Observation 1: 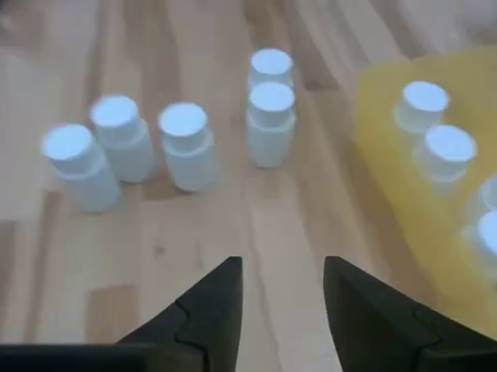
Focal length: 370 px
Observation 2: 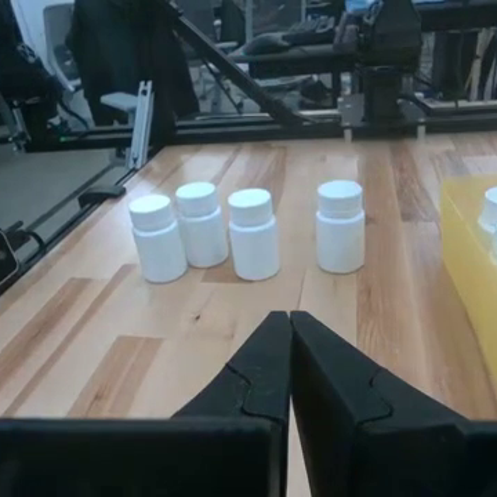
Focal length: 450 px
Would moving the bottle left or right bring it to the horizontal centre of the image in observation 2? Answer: left
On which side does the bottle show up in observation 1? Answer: left
